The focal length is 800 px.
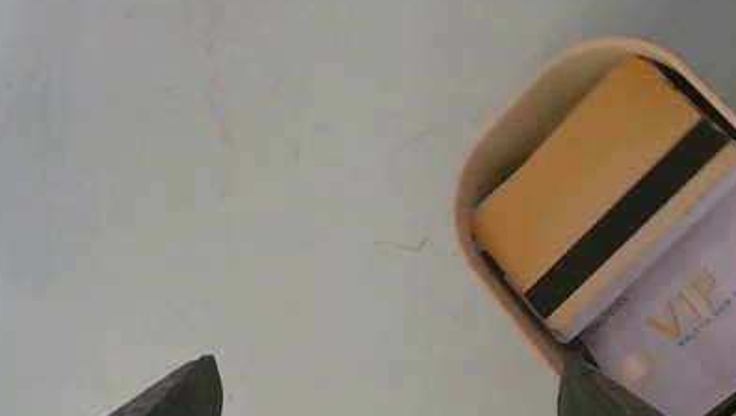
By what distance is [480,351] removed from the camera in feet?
1.105

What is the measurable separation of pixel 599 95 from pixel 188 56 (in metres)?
0.259

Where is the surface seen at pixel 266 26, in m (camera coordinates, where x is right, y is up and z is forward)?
(-0.052, 0.093, 0.429)

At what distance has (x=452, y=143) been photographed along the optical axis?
0.356 meters

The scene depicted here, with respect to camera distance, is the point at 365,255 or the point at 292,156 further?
the point at 292,156

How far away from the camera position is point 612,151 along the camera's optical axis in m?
0.277

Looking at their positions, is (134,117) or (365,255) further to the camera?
(134,117)

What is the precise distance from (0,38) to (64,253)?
0.170 metres

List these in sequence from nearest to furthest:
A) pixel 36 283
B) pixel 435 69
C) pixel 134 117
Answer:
pixel 435 69, pixel 134 117, pixel 36 283

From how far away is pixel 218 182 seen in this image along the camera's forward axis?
0.438 metres

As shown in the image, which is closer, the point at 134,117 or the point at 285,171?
the point at 285,171

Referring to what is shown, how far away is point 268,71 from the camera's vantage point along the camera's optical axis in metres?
0.425

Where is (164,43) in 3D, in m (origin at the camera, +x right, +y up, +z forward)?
(-0.116, 0.093, 0.474)

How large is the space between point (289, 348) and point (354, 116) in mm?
119

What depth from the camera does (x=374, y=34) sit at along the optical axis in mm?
387

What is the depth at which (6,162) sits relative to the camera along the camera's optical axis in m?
0.561

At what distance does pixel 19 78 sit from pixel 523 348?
40.8 centimetres

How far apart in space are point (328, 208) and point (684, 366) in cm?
19.2

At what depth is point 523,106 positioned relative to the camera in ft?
0.960

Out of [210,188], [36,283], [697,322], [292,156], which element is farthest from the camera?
[36,283]

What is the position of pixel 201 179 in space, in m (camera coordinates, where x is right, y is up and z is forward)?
(-0.091, 0.015, 0.446)

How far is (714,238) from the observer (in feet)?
0.851

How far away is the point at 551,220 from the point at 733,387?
0.275ft
